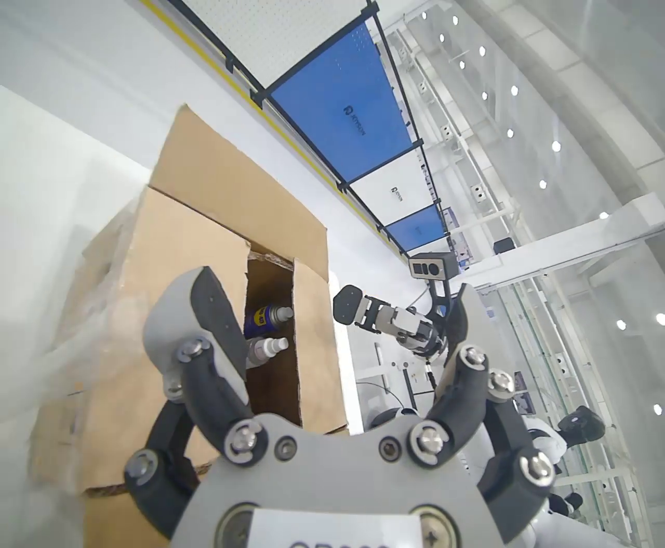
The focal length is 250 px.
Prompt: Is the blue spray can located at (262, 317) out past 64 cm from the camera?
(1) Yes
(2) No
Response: (2)

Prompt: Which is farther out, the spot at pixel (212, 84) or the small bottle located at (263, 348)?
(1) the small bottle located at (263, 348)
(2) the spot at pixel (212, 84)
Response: (2)

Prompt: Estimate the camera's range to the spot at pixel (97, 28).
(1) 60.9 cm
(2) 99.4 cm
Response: (2)

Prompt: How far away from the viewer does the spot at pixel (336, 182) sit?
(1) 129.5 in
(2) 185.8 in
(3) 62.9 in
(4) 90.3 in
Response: (1)

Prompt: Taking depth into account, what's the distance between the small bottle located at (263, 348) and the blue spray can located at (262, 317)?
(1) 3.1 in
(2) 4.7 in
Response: (1)

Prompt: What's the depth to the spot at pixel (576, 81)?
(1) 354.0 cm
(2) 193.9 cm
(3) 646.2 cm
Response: (3)

